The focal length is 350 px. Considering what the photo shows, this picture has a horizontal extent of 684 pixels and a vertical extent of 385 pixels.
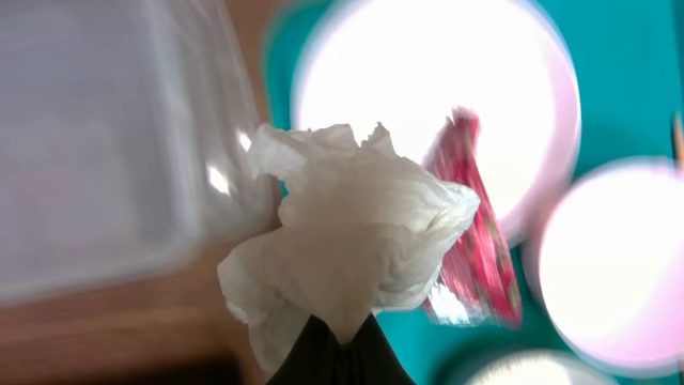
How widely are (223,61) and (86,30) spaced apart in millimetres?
109

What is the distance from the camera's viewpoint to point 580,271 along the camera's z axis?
22.7 centimetres

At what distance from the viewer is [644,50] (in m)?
0.248

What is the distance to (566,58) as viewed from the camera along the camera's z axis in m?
0.249

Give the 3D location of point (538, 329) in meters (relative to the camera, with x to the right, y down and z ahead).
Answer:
(0.144, 0.101, 0.254)

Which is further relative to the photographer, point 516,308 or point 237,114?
point 237,114

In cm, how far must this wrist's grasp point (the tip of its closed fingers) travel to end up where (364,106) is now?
18.5

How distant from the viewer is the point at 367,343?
0.067 metres

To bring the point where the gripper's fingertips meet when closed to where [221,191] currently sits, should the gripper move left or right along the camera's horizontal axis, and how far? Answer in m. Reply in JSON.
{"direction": "left", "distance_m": 0.089}

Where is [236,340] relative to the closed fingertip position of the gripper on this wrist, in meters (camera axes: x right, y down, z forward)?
(-0.080, 0.078, 0.169)

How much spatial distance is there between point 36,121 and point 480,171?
0.336 meters

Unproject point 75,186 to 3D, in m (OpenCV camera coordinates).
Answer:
(-0.204, -0.006, 0.263)

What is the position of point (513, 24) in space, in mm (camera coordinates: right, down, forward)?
(114, -113, 229)

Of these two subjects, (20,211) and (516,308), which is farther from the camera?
(20,211)

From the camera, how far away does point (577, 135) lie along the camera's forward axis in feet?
0.777

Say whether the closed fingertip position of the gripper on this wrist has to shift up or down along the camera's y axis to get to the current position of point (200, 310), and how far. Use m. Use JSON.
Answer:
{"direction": "down", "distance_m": 0.056}

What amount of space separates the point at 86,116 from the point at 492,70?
0.305 m

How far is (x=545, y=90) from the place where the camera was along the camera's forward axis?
237mm

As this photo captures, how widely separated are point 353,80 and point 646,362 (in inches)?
10.36

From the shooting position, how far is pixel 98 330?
267 millimetres

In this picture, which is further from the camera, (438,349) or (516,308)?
(438,349)

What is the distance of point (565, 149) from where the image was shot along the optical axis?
233mm

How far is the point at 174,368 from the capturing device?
0.873ft

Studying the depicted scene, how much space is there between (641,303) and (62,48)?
44.9cm

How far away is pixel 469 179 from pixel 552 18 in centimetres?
13.7
